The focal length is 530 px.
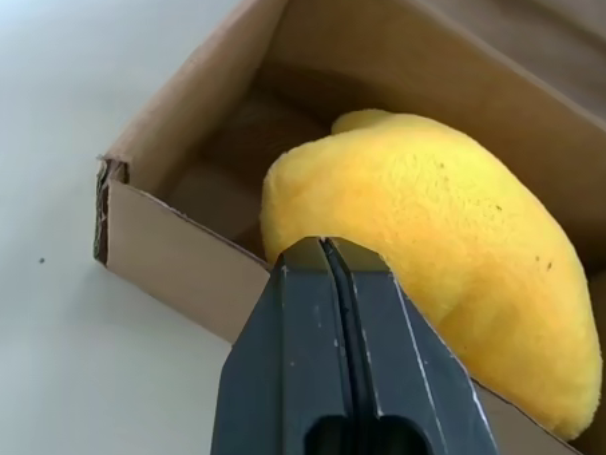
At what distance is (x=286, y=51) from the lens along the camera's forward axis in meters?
0.176

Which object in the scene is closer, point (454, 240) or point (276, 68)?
point (454, 240)

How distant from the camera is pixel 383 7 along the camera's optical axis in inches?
6.27

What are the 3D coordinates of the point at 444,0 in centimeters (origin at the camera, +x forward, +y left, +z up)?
(16.4, -4.4, 7.0)

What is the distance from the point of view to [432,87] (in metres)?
0.170

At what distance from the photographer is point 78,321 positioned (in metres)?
0.128

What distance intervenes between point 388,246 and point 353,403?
54mm

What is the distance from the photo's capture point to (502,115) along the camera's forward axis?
0.170m

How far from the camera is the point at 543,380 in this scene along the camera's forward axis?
0.117m

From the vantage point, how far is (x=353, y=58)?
6.76 inches

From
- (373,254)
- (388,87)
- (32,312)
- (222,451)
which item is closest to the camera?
(222,451)

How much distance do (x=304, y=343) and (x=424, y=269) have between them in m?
0.056

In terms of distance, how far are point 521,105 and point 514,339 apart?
8.3 cm

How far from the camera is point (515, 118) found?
0.555 ft

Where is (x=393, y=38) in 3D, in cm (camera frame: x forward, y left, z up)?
(16.4, -2.8, 5.9)

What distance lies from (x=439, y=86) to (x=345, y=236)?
83 millimetres

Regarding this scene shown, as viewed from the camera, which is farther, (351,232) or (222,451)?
(351,232)

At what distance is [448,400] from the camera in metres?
0.060

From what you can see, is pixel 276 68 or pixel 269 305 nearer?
pixel 269 305

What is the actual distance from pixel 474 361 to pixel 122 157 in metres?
0.085

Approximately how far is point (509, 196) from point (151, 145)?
0.080m

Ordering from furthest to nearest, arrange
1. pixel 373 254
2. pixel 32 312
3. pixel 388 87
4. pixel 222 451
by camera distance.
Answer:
pixel 388 87 → pixel 32 312 → pixel 373 254 → pixel 222 451

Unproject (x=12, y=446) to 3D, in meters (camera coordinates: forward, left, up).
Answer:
(0.115, 0.064, -0.048)
